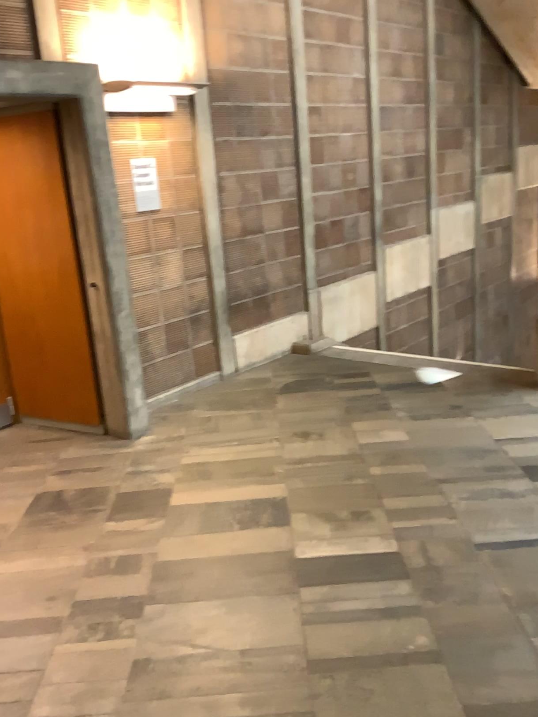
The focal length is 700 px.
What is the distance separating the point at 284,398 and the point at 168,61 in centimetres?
247

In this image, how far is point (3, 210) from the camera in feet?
14.3

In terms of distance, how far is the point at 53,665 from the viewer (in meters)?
2.42

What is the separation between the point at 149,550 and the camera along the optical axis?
312 centimetres

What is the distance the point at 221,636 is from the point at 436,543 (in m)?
1.02

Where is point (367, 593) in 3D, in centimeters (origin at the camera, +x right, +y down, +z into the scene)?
(38, 90, 269)

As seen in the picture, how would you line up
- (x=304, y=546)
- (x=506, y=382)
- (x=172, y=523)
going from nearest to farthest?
1. (x=304, y=546)
2. (x=172, y=523)
3. (x=506, y=382)

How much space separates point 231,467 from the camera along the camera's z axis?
390 cm

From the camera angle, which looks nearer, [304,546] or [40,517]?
[304,546]

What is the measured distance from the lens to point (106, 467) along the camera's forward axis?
159 inches

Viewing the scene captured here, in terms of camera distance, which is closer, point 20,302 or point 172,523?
point 172,523

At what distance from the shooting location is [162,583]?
9.35 ft

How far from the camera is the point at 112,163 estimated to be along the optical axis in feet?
14.9

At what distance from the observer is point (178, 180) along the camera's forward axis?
489 centimetres

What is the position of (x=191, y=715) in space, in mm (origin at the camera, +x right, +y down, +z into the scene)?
(-237, 1099, 2167)

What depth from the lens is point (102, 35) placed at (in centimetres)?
437

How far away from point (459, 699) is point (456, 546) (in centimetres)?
86

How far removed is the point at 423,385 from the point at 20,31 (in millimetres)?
3412

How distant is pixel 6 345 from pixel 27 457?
2.96 ft

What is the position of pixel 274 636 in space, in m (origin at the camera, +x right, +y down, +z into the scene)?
(0.02, 0.98, 2.49)

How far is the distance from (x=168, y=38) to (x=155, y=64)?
227mm

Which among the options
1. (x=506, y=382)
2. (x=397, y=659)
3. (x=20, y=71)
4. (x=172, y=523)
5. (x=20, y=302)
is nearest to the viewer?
(x=397, y=659)

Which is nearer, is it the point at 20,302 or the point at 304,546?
the point at 304,546
